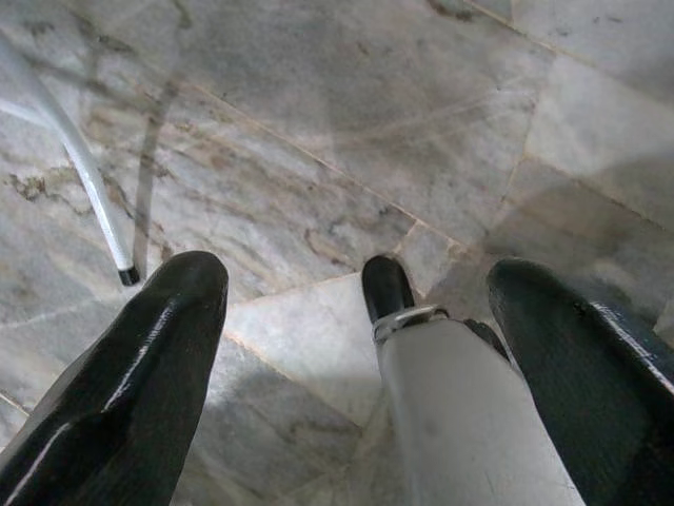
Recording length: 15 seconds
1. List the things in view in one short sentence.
There are two black gripper fingers, a pale object with a black tip between them, a thin white tube with a black end, and a marble-look floor.
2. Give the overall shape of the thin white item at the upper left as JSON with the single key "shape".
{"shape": "long thin tube"}
3. How much farther from the viewer is the spot at pixel x=85, y=74 than the white table leg at x=90, y=190, in centimetres?
9.7 cm.
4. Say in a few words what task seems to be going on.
Unclear; perhaps moving a pale object
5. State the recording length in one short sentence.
The recording length is 15 seconds.
6. The spot at pixel x=442, y=33 — depth, in centimetres?
64.4 cm.
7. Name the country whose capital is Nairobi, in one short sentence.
Nairobi is the capital of Kenya.
